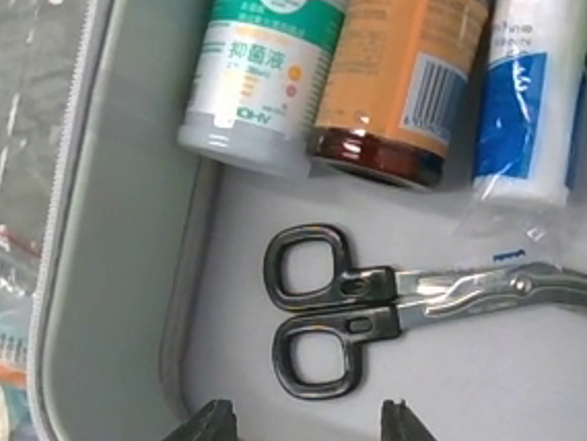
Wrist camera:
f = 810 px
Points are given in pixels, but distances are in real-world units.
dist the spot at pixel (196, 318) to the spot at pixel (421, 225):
9.1 centimeters
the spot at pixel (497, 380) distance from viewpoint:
26.5 centimeters
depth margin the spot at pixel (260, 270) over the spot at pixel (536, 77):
5.6 centimeters
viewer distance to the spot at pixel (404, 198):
28.4 centimeters
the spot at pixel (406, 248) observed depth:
28.1 centimeters
